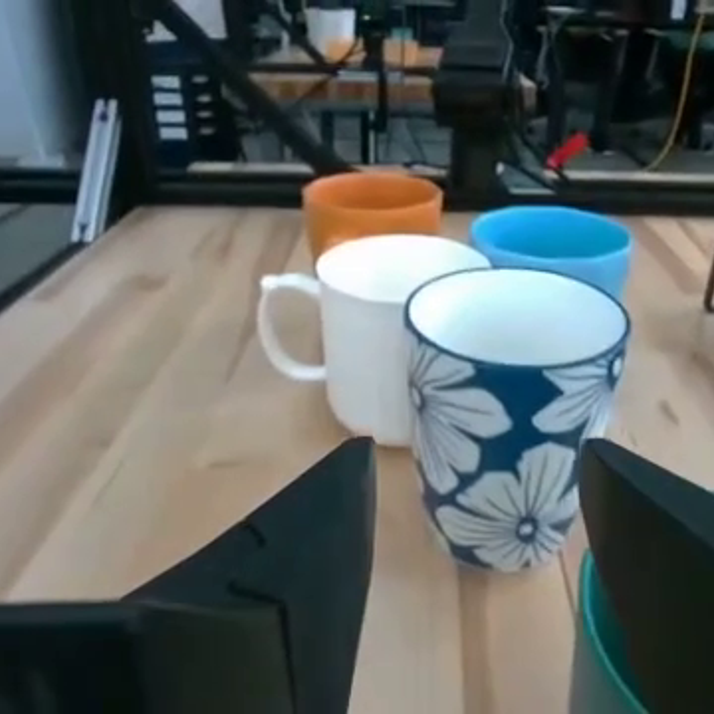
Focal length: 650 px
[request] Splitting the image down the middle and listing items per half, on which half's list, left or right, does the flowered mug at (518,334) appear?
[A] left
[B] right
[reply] [B] right
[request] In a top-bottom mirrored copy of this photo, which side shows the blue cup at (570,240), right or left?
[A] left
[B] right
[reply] [B] right
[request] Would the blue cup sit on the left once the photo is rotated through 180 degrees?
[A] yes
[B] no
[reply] [A] yes
